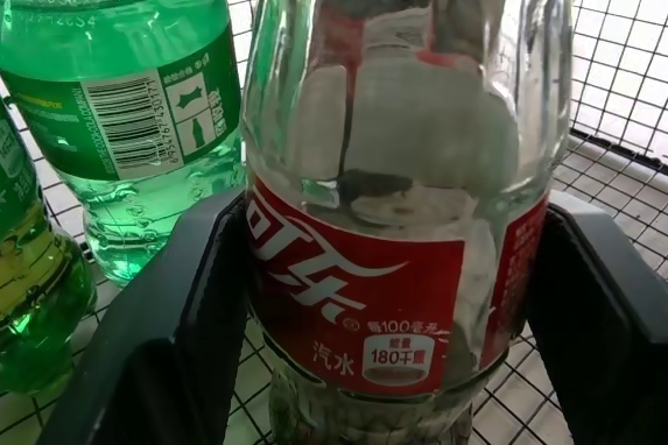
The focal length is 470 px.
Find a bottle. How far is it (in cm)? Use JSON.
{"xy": [104, 22], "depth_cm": 10.5}
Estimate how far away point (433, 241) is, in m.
0.060
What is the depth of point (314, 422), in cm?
8.4
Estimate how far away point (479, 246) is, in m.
0.062
